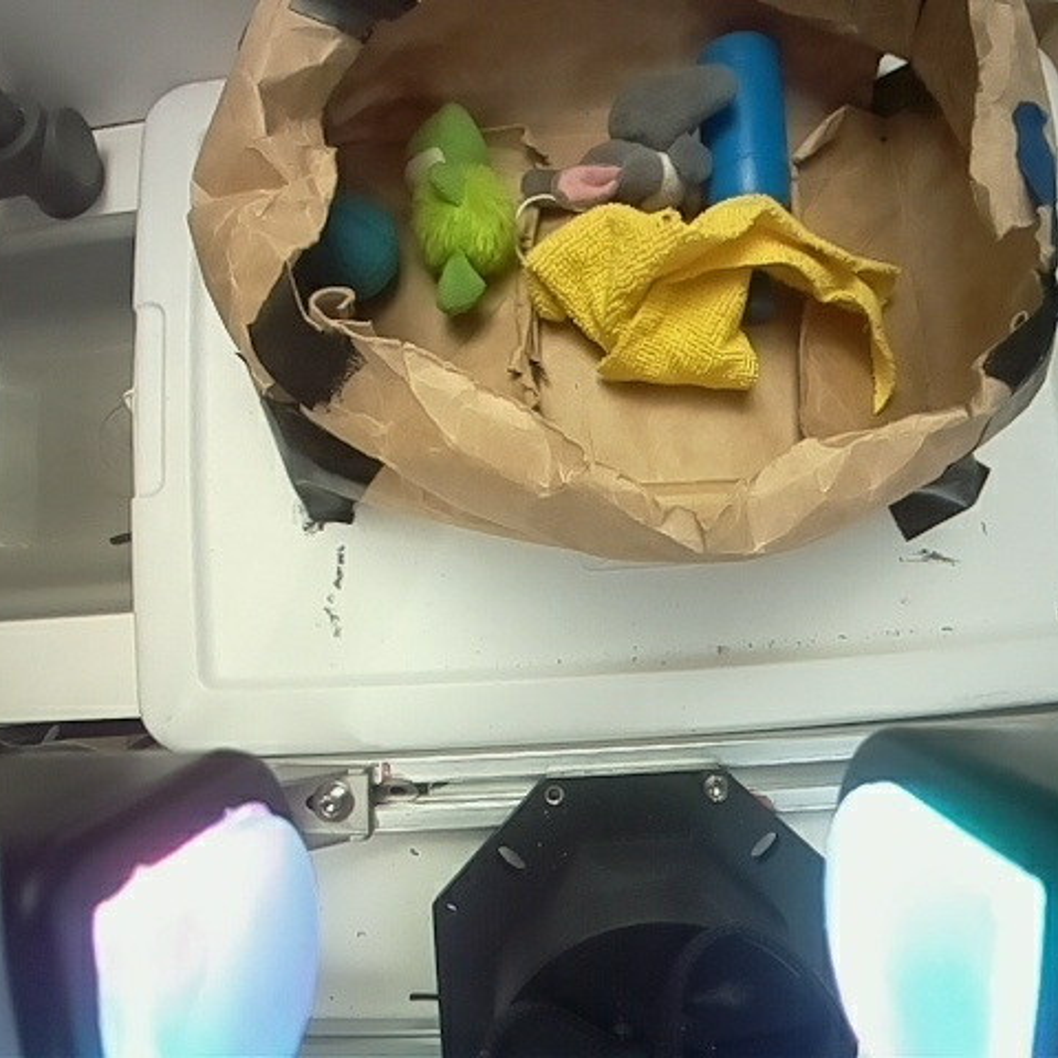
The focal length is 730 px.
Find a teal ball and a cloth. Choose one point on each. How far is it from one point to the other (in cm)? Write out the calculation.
Teal ball: at (355, 245), depth ≈ 26.3 cm
Cloth: at (697, 287), depth ≈ 24.7 cm
Gap in the image plane ≈ 12.3 cm
Depth gap = 26.3 - 24.7 = 1.6 cm
Total distance = √(gap in the image plane² + depth gap²) = √(12.3² + 1.6²) = 12.4 cm
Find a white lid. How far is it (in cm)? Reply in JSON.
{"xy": [642, 629], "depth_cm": 28.1}
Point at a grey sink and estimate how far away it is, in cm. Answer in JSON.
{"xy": [3, 419], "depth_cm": 37.7}
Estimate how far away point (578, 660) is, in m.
0.281
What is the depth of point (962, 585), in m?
0.277
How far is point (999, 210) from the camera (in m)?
0.181
